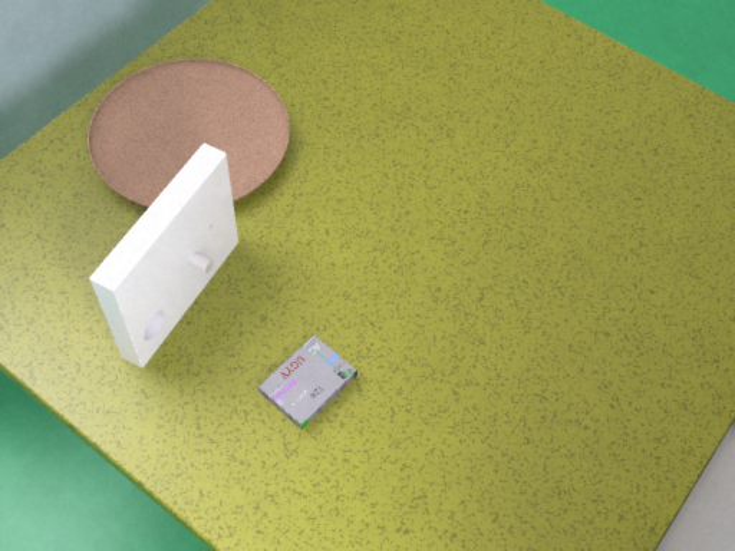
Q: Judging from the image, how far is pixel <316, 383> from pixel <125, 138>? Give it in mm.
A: 389 mm
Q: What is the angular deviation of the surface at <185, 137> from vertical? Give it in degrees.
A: 90 deg
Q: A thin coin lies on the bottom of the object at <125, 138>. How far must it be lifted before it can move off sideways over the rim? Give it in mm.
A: 13 mm
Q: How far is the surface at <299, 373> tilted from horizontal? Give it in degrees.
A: 0 deg
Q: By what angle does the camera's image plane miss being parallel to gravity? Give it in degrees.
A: 58 deg
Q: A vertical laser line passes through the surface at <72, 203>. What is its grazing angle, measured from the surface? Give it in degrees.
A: 90 deg
